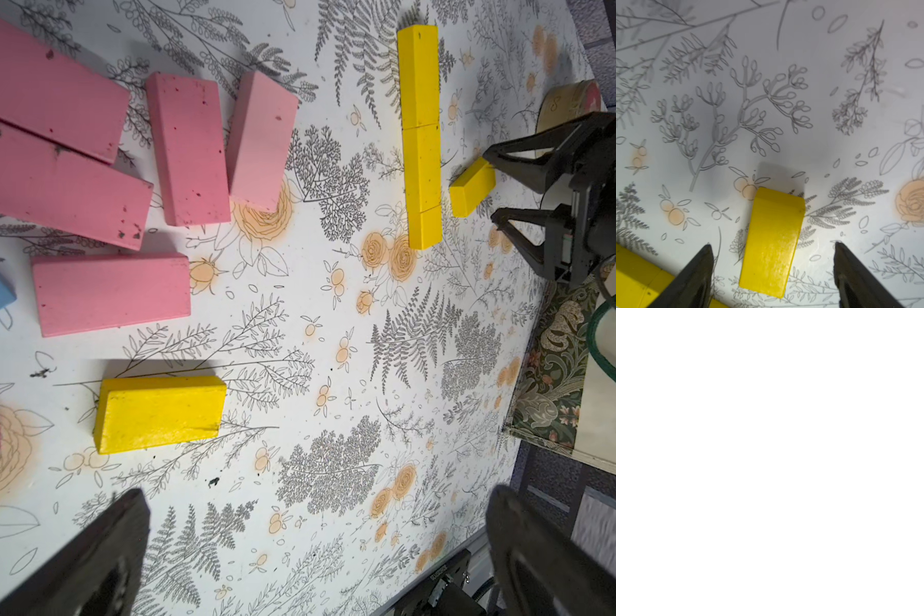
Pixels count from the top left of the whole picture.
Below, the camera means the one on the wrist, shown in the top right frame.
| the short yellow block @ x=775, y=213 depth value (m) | 0.10 |
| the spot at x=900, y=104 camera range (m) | 0.10 |
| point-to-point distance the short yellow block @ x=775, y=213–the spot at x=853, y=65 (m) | 0.09 |
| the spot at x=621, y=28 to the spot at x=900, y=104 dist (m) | 0.17 |
